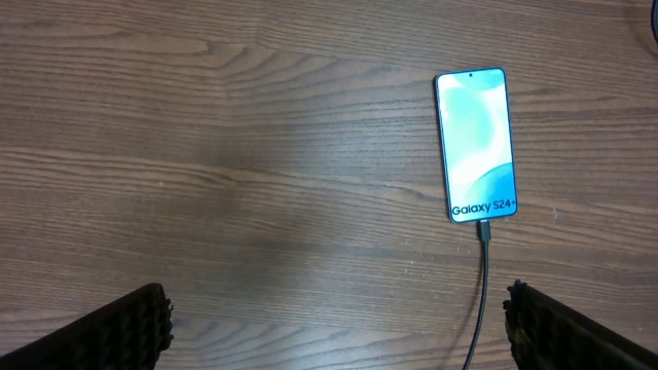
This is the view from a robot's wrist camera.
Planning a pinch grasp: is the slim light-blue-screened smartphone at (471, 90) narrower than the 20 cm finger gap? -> Yes.
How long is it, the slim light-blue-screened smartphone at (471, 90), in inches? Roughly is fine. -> 6 in.
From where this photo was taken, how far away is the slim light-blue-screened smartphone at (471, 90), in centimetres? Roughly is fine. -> 34 cm.
